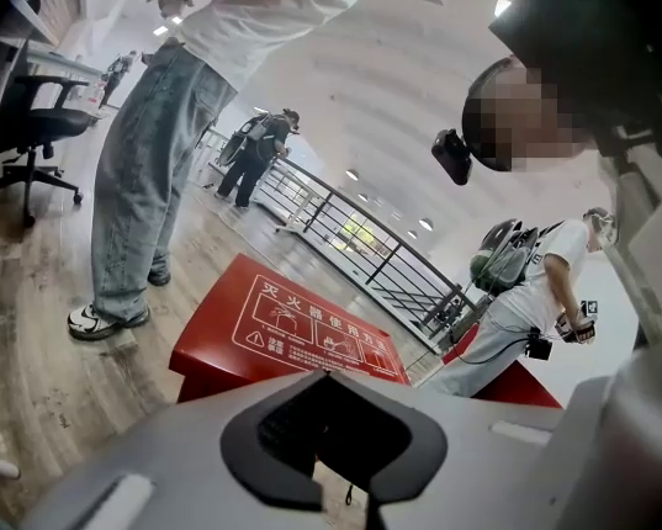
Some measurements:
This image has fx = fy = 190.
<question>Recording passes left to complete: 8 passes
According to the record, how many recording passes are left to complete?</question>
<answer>There are 8 recording passes left to complete.</answer>
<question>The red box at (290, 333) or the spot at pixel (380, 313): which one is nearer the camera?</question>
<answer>The red box at (290, 333).</answer>
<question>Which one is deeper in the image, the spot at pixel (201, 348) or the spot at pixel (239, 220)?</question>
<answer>The spot at pixel (239, 220).</answer>
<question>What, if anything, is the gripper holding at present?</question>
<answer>The gripper does not appear to be holding anything.</answer>
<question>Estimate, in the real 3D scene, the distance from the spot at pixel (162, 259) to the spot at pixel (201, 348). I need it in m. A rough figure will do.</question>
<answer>0.8 metres.</answer>
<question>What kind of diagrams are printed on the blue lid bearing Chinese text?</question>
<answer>The lid is red, not blue.</answer>
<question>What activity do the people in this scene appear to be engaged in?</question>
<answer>Several people wearing backpacks appear to be collecting recordings, at least one of them with a hand-held device.</answer>
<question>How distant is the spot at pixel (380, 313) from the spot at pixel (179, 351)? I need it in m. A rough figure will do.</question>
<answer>2.7 metres.</answer>
